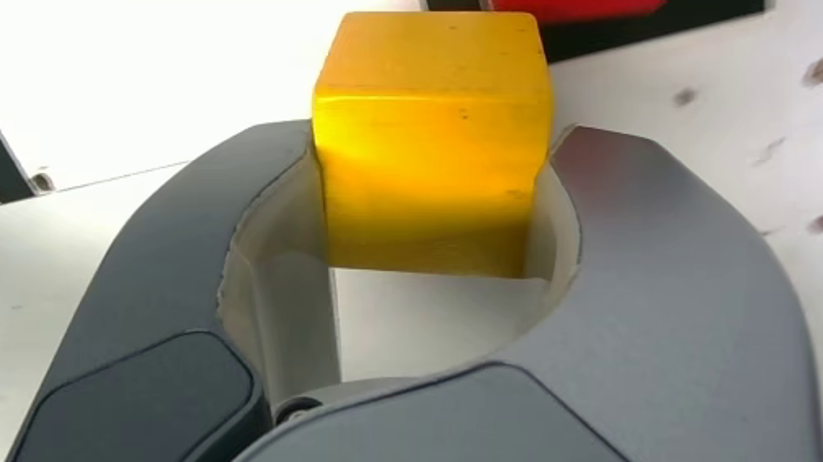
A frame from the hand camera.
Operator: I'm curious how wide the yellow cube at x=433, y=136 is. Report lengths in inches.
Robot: Approx. 1.5 inches.
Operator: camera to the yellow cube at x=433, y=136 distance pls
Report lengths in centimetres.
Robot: Approx. 10.5 centimetres.
